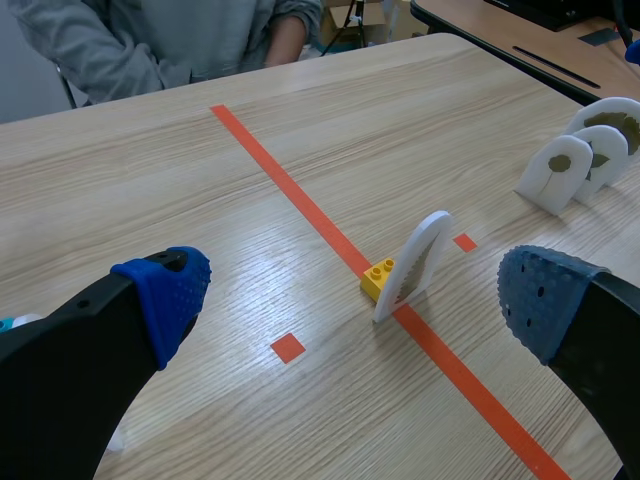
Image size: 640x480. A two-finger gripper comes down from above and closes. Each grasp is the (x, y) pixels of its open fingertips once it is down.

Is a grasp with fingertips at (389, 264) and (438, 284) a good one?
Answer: No

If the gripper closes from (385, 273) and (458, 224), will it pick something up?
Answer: Yes

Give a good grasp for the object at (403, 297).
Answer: [[401, 229], [442, 265]]

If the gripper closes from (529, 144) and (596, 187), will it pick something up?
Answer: Yes

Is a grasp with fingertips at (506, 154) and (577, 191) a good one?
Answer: No

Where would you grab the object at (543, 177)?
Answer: [[533, 151], [592, 179]]

